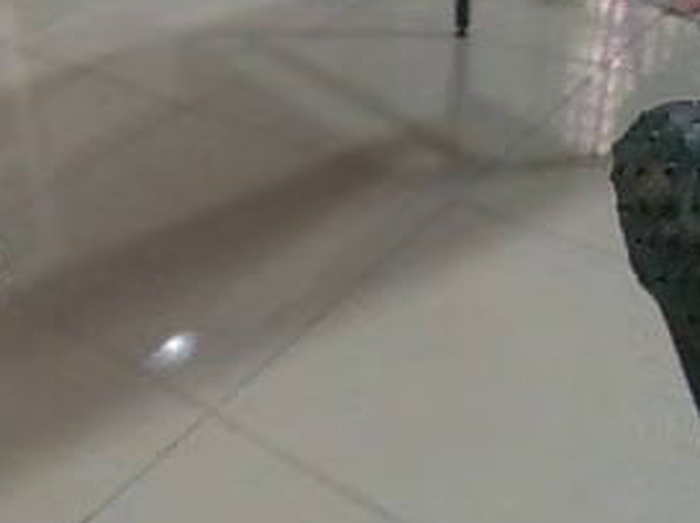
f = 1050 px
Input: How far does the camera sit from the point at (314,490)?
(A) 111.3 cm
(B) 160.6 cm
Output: A
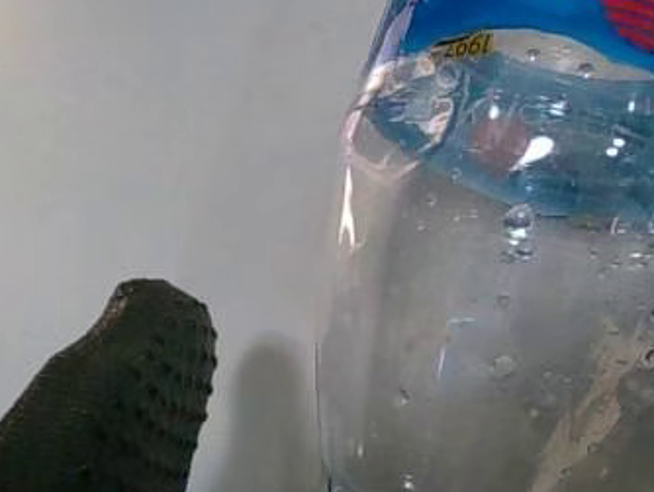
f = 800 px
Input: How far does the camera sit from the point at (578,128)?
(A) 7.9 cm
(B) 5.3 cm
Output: A
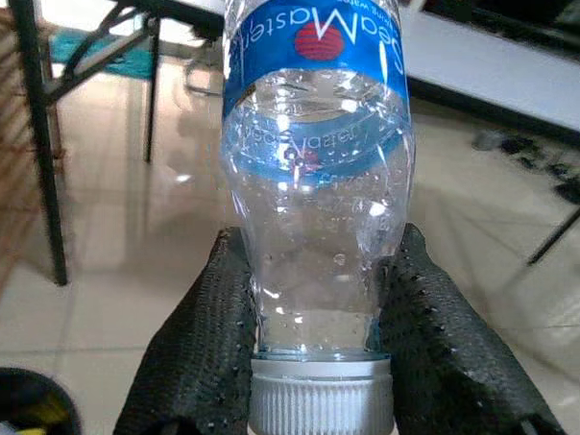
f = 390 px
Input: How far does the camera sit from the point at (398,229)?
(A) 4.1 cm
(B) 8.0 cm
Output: B
